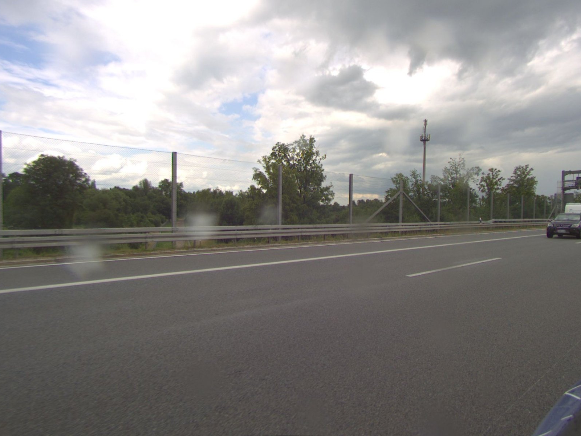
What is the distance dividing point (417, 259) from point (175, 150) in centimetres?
1073

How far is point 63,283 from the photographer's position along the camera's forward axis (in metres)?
7.54

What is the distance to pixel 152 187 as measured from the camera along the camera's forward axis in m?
14.9

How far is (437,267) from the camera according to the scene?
10122mm

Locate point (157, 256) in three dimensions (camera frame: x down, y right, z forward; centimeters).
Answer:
(125, -452, 1225)

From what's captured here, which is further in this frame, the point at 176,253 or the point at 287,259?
the point at 176,253

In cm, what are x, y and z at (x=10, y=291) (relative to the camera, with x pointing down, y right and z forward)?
(132, -522, 668)

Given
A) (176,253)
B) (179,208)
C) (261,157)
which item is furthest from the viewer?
(261,157)

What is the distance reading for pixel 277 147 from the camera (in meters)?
43.0

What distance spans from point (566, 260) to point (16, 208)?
2419 inches

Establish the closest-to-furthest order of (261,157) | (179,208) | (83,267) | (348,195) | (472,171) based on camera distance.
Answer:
1. (83,267)
2. (179,208)
3. (348,195)
4. (261,157)
5. (472,171)

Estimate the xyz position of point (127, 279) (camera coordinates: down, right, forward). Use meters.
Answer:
(1.31, -3.63, 8.00)

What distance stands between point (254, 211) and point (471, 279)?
31.6 m

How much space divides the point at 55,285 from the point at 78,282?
0.41m

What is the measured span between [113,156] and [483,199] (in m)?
70.9

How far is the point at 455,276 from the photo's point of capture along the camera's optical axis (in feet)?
28.5

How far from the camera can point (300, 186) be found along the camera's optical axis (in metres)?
44.6

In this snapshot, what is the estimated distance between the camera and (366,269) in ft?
32.0

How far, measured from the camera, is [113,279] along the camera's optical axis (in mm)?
8019

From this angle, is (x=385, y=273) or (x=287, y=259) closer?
(x=385, y=273)

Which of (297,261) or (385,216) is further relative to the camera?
(385,216)

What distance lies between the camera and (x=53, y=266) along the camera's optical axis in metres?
9.87

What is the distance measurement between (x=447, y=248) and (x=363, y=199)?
30.1 feet
